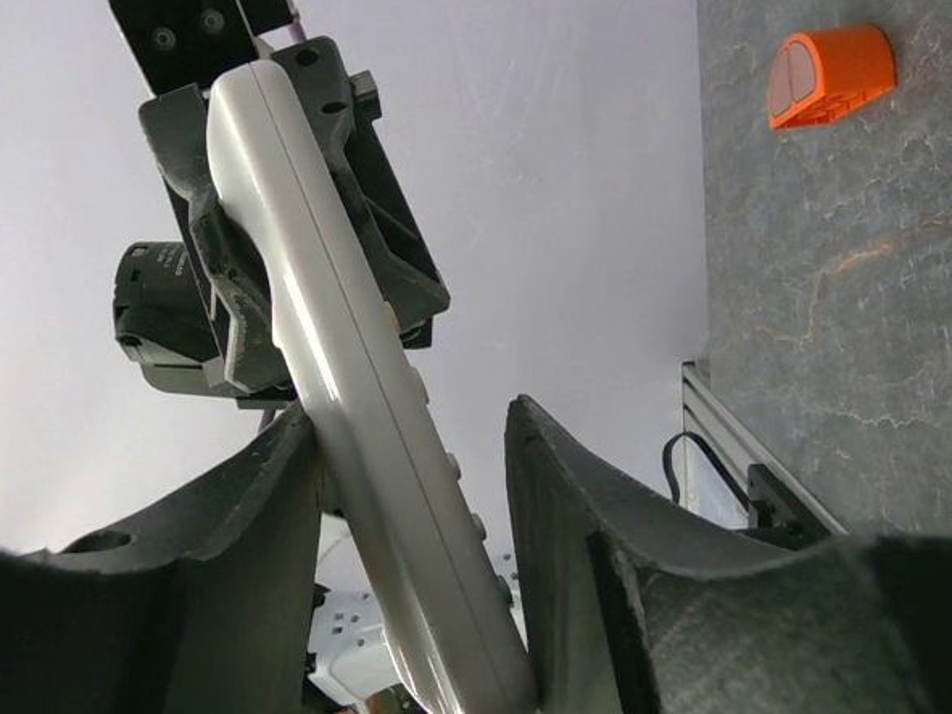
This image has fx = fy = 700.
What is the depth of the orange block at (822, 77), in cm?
32.3
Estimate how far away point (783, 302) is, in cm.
45.3
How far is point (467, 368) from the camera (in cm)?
74.1
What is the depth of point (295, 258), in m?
0.122
